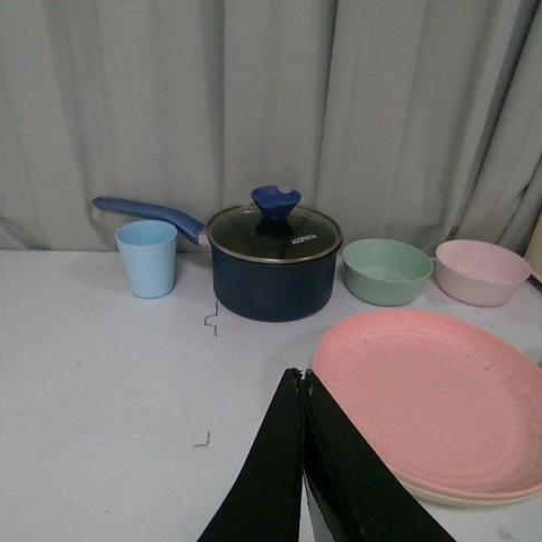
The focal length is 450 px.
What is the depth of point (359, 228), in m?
0.661
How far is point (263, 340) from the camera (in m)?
0.519
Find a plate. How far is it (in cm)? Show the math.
Pixel: (466, 420)
Edges: (375, 310), (530, 496)
Size in the image = sqrt((530 - 375)**2 + (496 - 310)**2) = 242 px
Physical size ~ 22.8 cm
Depth = focal length * physical size / size in the image = 450 * 22.8 / 242 = 42.4 cm
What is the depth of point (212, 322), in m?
0.547
